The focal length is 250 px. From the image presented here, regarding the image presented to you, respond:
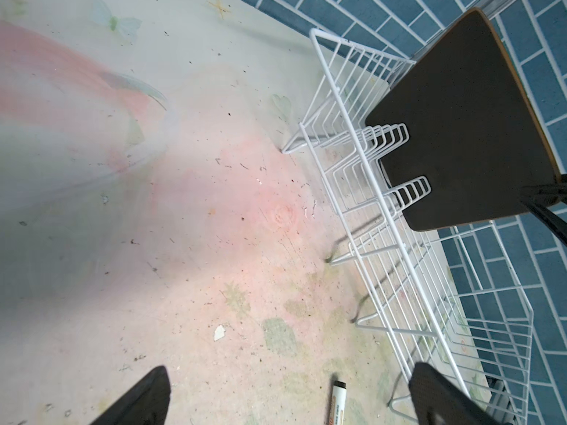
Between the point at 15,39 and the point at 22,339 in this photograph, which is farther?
the point at 15,39

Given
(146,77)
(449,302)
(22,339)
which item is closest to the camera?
(22,339)

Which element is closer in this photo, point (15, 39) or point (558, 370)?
point (15, 39)

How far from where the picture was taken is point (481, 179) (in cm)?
29.0

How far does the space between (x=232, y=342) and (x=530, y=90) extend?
26.35 inches

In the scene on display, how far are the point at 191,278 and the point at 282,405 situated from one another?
14.2cm

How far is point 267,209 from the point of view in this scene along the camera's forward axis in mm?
286

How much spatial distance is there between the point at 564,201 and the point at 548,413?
0.558 meters

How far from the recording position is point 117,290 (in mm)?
181

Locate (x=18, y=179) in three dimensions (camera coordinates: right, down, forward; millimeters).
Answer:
(-177, -21, 173)

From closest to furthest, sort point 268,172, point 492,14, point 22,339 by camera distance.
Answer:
point 22,339 < point 268,172 < point 492,14

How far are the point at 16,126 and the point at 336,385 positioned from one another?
344mm

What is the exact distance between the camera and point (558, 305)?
44.9cm

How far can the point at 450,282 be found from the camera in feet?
1.688

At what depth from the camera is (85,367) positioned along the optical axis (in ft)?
0.517

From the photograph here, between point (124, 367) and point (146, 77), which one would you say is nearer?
point (124, 367)

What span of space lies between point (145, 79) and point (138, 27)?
0.058 meters

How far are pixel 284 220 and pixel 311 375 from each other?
161 mm

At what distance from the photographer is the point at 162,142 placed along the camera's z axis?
240mm

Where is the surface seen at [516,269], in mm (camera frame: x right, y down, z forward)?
(483, 111, 491)

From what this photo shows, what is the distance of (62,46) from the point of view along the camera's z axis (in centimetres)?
21.8

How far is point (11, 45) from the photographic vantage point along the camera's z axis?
198 mm

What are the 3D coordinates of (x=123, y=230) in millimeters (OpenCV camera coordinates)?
(-126, 14, 197)
